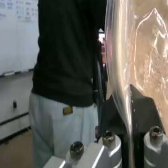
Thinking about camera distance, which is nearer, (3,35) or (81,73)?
(81,73)

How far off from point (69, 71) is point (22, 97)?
2.217 m

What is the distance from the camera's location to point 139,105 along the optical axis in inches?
4.64

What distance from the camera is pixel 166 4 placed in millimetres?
175

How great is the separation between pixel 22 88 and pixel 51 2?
2.200m

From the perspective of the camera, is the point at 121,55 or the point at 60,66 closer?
the point at 121,55

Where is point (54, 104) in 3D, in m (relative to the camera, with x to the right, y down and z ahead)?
(-0.140, 0.075, 0.851)

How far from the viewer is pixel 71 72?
2.763 feet

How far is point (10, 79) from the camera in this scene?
2681 mm

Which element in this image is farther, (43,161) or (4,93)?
(4,93)

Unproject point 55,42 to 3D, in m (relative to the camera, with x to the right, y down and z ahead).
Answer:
(-0.133, -0.149, 0.824)

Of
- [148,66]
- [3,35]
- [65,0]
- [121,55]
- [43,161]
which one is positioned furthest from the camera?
[3,35]

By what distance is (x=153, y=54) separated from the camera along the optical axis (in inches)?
6.95

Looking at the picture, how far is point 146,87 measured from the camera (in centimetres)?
17.3

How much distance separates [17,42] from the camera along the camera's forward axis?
2.514 m

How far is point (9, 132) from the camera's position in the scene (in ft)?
9.050

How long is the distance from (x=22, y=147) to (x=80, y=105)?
201.6 centimetres

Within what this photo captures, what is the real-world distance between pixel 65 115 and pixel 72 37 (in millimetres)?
295

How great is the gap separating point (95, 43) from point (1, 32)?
72.51 inches

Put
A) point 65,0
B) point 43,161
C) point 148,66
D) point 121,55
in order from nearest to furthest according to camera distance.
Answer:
point 121,55 < point 148,66 < point 65,0 < point 43,161

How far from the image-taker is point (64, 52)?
32.48 inches

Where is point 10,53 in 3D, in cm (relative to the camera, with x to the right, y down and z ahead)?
(-100.4, -31.3, 247.1)

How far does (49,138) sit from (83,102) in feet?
0.741
